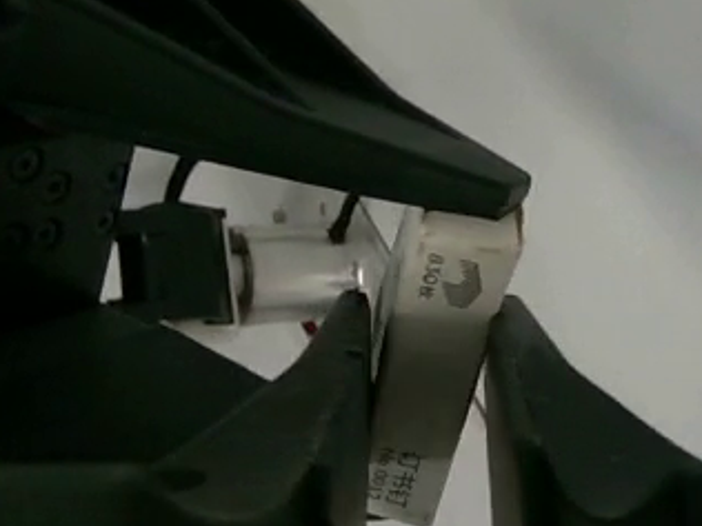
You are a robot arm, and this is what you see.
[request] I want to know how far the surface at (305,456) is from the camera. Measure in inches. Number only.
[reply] 3.2
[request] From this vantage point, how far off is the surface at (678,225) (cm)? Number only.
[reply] 35.4
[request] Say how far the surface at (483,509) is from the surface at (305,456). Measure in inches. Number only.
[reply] 16.9
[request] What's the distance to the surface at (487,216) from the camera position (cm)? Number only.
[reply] 13.1
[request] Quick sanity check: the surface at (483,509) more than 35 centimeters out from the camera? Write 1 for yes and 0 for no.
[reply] 1
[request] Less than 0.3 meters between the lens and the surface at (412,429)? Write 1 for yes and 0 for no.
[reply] 1
